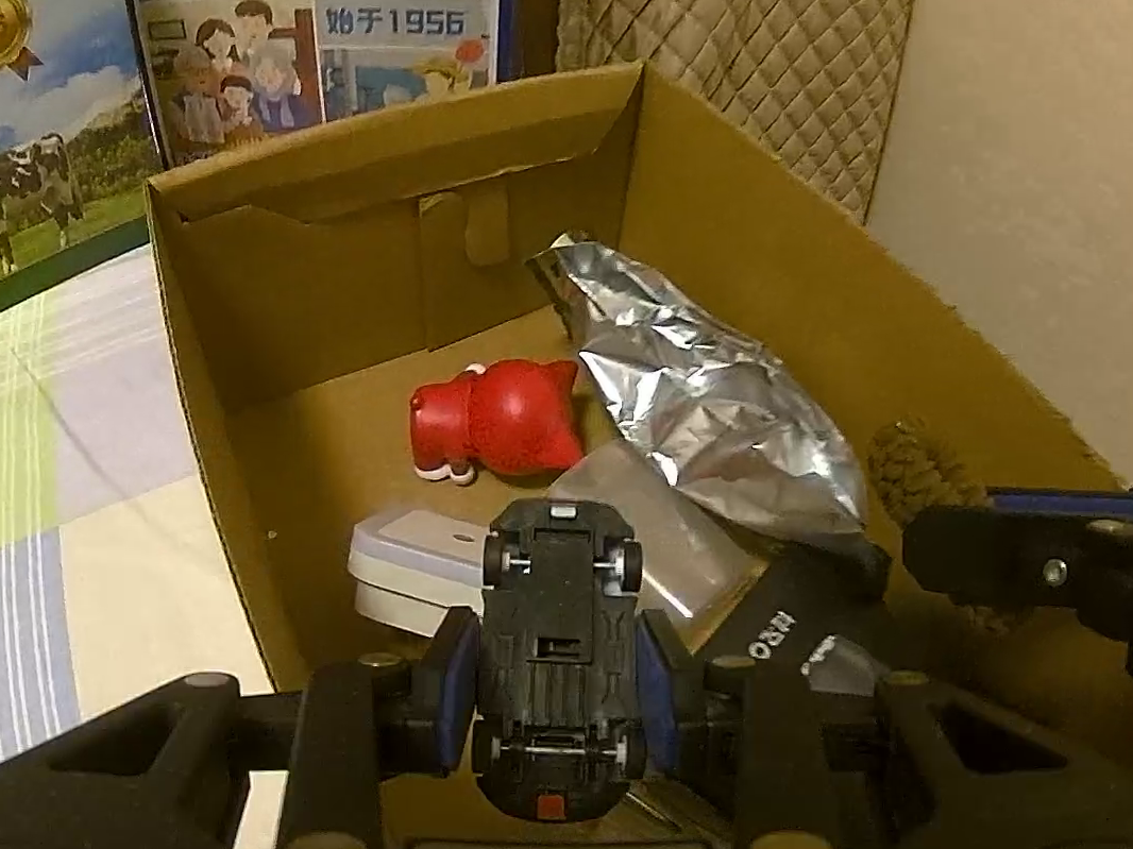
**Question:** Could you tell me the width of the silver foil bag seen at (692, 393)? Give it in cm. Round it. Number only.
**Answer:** 6

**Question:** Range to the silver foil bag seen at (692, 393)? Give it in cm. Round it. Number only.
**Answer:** 29

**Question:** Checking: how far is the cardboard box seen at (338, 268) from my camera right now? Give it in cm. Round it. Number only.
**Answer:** 31

